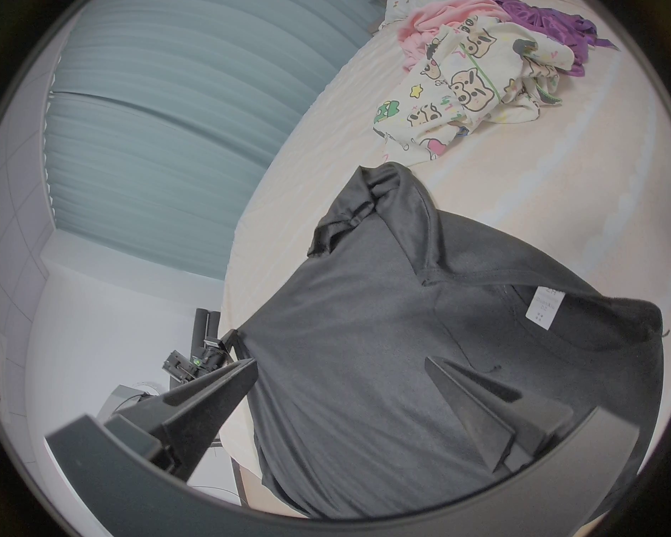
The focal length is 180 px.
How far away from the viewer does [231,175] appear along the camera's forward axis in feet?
4.289

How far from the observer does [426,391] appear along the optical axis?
127mm

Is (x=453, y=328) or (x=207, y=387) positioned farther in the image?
(x=453, y=328)

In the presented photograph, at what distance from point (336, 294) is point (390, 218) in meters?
0.119

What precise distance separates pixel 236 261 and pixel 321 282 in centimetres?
83.1

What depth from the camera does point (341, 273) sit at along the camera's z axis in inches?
9.72

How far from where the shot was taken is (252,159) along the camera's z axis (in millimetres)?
1249

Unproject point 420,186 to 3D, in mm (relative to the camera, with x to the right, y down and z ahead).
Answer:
(89, -86, 173)

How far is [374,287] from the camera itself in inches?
7.92

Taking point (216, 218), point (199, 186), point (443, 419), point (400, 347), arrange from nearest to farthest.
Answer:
point (443, 419) < point (400, 347) < point (199, 186) < point (216, 218)

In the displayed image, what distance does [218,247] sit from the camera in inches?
75.01

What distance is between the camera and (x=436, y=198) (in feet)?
0.555

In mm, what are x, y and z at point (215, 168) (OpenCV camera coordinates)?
(-970, -812, 1219)

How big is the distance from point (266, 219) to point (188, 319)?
7.376ft

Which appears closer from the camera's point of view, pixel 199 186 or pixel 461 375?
pixel 461 375

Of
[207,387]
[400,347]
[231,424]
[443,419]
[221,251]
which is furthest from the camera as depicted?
[221,251]

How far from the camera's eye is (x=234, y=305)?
2.323ft

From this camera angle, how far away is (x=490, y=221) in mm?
125

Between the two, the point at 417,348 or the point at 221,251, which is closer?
the point at 417,348

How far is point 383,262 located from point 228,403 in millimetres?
182

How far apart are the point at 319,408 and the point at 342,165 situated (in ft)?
1.332

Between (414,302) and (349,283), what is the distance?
0.299 ft

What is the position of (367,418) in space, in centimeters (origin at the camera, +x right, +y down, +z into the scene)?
(3.3, 15.5, 15.6)
